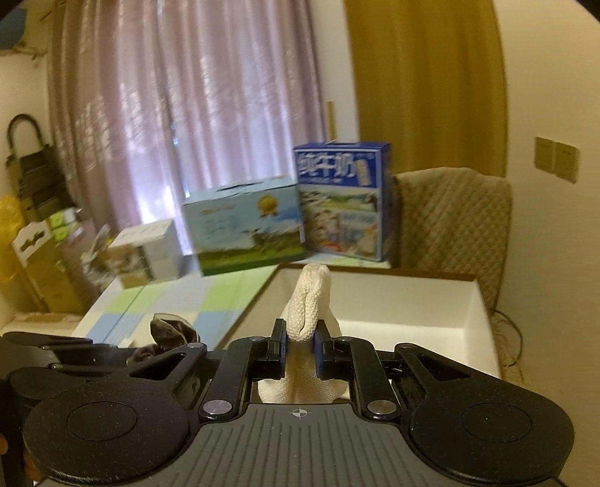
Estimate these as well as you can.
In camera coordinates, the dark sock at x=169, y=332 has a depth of 21 centimetres.
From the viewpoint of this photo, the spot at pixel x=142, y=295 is 66 centimetres away.
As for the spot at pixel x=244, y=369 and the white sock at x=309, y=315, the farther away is the white sock at x=309, y=315.
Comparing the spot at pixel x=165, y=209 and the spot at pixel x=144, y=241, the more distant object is the spot at pixel x=165, y=209.
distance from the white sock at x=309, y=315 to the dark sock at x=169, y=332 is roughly 14 centimetres
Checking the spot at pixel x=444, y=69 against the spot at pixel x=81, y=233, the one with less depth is the spot at pixel x=444, y=69.
